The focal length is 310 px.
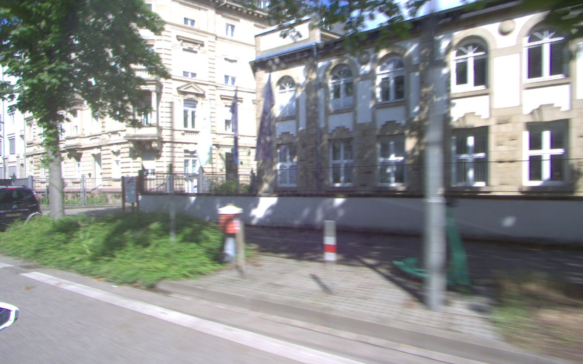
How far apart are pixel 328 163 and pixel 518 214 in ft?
31.3

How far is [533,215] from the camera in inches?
256

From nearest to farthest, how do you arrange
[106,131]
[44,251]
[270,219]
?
1. [44,251]
2. [270,219]
3. [106,131]

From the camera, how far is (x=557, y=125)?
1149 cm

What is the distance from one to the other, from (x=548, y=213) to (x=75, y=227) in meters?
11.1

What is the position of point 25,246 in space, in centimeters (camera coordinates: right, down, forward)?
(-646, 151, 759)

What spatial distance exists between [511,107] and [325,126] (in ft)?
25.1

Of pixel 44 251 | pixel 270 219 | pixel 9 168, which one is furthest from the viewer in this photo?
pixel 9 168

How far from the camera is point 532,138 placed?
13239 mm

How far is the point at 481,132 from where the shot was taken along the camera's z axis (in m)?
12.7

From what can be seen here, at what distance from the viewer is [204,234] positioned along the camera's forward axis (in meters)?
6.06

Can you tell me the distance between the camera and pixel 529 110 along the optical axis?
11.4 metres

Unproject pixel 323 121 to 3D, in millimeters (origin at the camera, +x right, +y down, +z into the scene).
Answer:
(1597, -2904, 15666)

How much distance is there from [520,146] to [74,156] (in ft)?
107

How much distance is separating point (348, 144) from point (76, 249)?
12069mm

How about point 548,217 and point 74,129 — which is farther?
point 74,129

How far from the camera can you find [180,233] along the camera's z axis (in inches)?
230

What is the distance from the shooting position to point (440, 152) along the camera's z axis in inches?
143

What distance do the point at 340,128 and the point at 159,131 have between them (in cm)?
1460

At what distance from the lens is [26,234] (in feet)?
26.4

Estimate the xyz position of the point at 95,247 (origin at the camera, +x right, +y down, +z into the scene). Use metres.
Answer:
(-4.11, 1.32, 6.55)

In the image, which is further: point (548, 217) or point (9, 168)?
point (9, 168)

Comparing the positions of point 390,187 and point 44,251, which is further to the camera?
point 390,187
